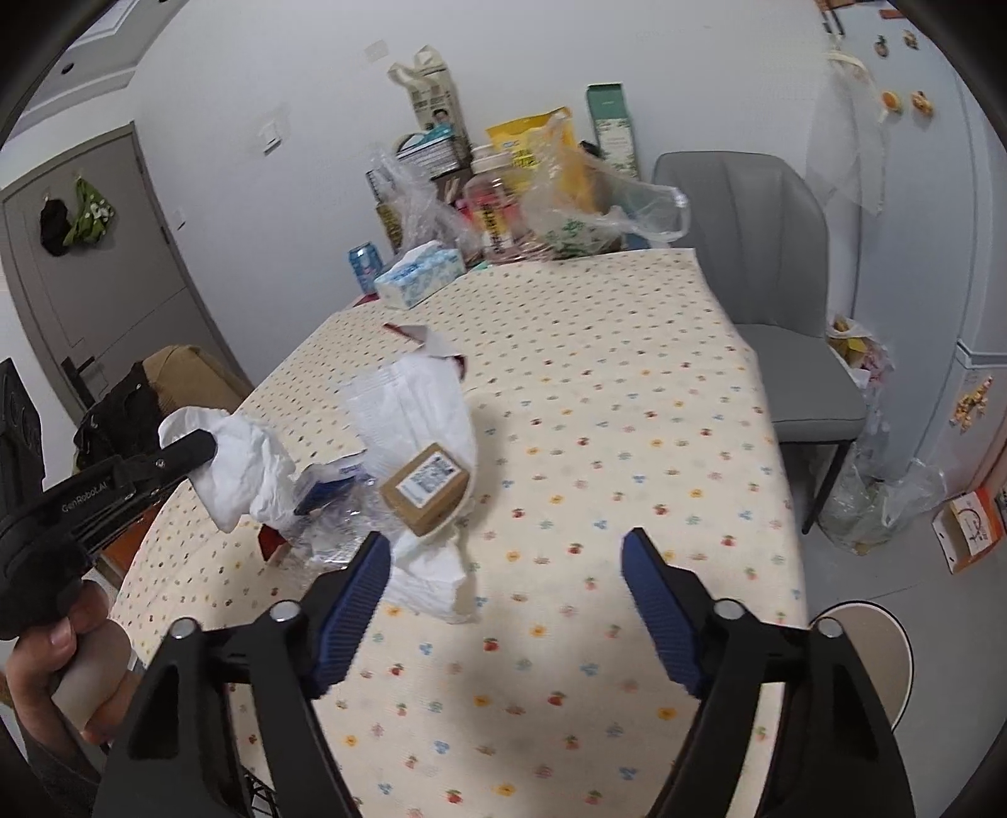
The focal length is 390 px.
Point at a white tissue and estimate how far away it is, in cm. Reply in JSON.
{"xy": [250, 472], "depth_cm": 17.5}
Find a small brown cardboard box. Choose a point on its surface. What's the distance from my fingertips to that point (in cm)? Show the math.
Where the fingertips would meet: pixel (506, 538), depth ≈ 12.9 cm
Small brown cardboard box: pixel (428, 487), depth ≈ 21.5 cm
Ahead = object depth − fingertip depth = 21.5 − 12.9 = 8.6 cm
Right of the fingertips ≈ -4.4 cm
Down from the fingertips ≈ -0.5 cm
Distance = √(ahead² + right² + down²) = √(8.6² + (-4.4)² + (-0.5)²) = 9.7 cm
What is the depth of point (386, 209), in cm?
76.0
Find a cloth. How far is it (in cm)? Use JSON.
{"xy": [613, 390], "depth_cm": 31.2}
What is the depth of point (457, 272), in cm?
64.6
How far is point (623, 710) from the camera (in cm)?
13.9
